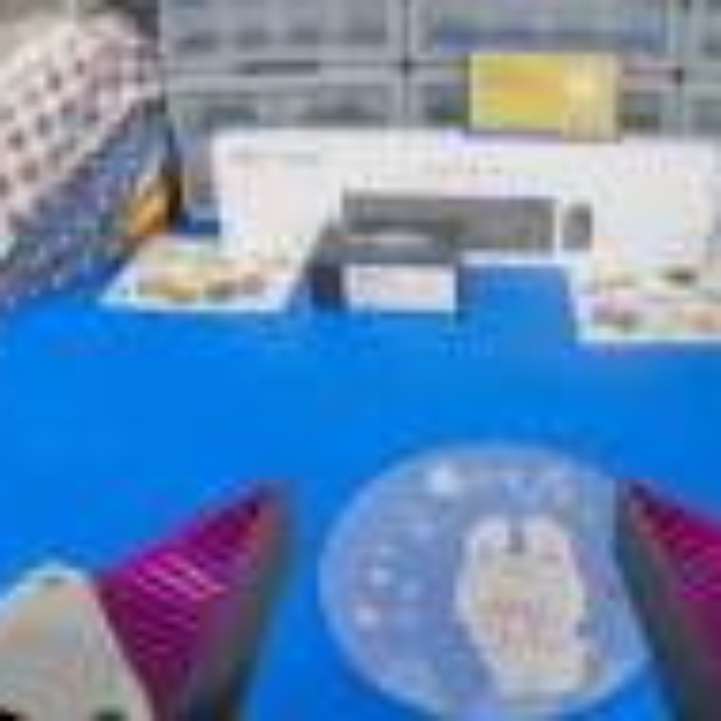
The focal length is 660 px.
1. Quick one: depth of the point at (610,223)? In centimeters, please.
62.7 centimeters
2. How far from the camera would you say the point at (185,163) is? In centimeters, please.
75.5 centimeters
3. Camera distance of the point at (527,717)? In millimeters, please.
307 millimeters
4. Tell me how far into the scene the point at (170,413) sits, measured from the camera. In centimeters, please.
53.6 centimeters
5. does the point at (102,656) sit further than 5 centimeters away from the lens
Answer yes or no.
yes
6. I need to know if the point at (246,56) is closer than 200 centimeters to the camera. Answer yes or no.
yes
